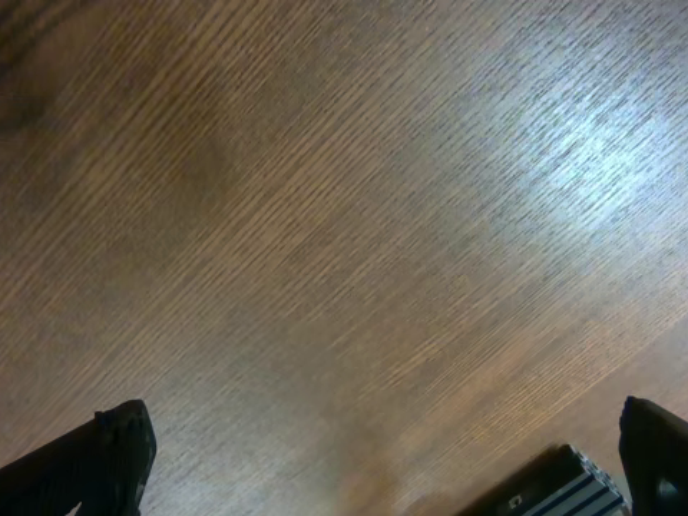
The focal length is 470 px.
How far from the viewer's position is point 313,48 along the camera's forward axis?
0.160m

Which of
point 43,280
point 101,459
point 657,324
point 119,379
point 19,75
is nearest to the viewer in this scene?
point 101,459

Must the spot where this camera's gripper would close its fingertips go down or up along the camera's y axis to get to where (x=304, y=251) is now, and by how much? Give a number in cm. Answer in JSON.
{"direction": "up", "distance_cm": 3.7}

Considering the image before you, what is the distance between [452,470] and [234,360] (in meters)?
0.157

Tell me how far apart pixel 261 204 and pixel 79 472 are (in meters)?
0.121

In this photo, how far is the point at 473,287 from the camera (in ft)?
0.706

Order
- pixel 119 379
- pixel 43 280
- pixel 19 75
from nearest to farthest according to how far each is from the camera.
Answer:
1. pixel 19 75
2. pixel 43 280
3. pixel 119 379

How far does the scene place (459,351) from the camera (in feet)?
0.769

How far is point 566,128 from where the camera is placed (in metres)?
0.182

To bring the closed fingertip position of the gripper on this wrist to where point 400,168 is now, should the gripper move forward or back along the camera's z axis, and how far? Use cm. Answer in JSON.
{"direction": "forward", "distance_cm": 8.9}

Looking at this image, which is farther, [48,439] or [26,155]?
[48,439]

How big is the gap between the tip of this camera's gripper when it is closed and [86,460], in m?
0.051

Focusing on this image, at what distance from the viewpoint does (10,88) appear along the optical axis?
0.157m

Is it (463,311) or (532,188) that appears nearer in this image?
(532,188)

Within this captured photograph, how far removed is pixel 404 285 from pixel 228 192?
0.283 ft

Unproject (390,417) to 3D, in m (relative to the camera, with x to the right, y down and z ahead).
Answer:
(0.026, 0.087, 0.252)

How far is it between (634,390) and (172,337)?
10.21 inches

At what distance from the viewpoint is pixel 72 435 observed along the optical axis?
0.081 meters

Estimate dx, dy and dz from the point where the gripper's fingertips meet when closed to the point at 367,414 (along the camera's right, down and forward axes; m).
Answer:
(0.007, 0.050, 0.155)

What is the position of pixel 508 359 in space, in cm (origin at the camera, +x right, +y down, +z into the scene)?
(8.7, 5.3, 24.0)

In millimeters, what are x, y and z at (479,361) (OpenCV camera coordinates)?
(71, 54, 239)

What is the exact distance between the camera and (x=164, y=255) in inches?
7.55

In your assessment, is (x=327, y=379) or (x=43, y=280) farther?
(x=327, y=379)

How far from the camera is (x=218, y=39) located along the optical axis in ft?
0.511

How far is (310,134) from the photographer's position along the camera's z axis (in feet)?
0.570

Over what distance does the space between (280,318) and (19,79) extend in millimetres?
127

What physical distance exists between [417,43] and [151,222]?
120mm
